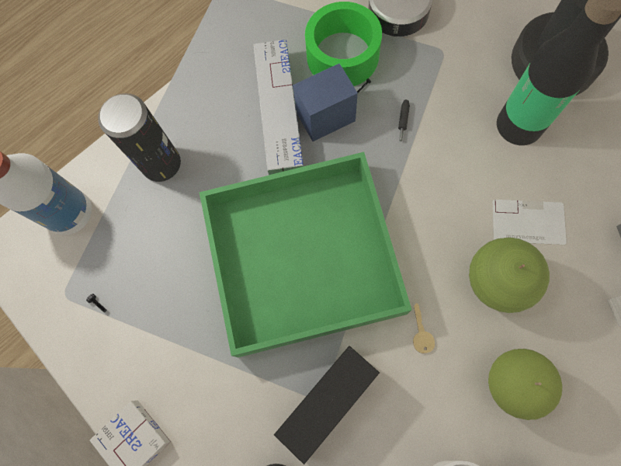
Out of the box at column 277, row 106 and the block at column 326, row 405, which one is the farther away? The box
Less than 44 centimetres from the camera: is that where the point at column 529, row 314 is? No
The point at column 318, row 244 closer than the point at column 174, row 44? Yes
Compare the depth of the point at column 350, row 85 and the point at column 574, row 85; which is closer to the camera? The point at column 574, row 85
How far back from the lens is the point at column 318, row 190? Approximately 65.0 centimetres
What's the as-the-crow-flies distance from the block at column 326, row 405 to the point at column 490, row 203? Approximately 31.7 centimetres
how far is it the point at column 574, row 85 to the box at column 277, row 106 Approximately 33.6 centimetres
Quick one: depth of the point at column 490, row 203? Approximately 63.8 centimetres
